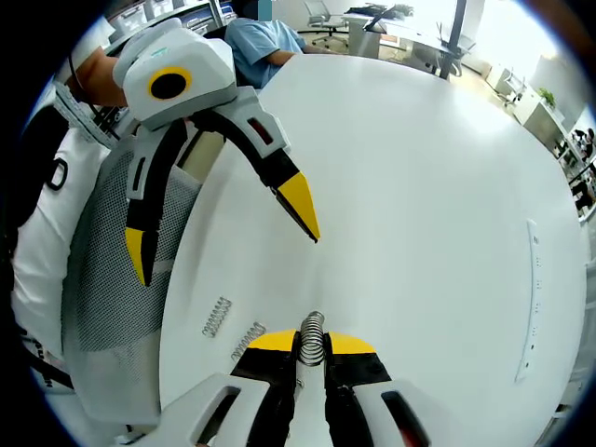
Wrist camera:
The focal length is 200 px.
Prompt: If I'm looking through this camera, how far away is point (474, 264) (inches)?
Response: 7.3 inches

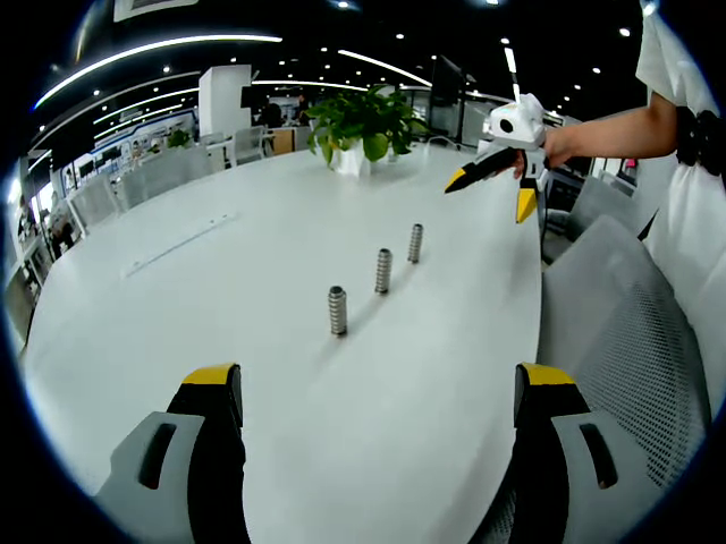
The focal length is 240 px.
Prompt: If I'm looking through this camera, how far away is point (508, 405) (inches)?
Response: 6.5 inches

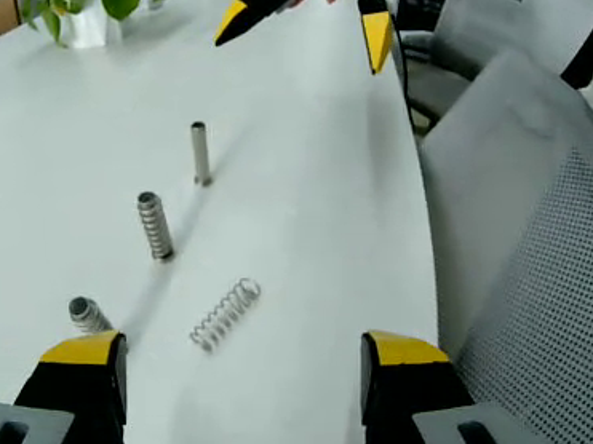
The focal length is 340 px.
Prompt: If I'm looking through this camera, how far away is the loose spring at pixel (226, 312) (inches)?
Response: 8.1 inches

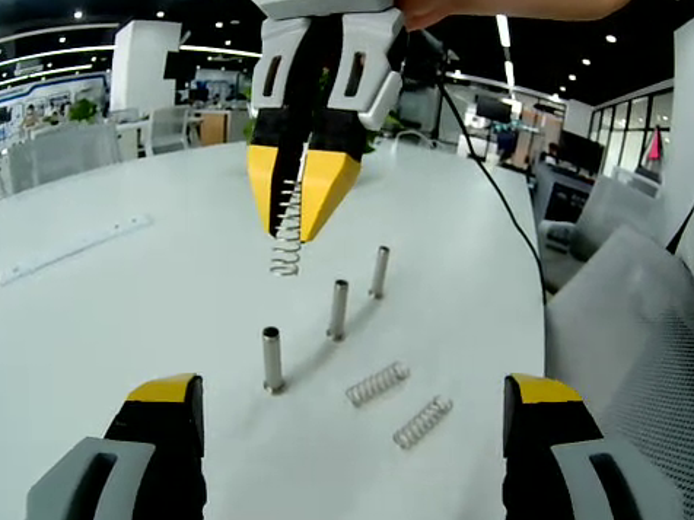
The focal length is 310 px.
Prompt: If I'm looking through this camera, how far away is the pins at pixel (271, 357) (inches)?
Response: 7.5 inches

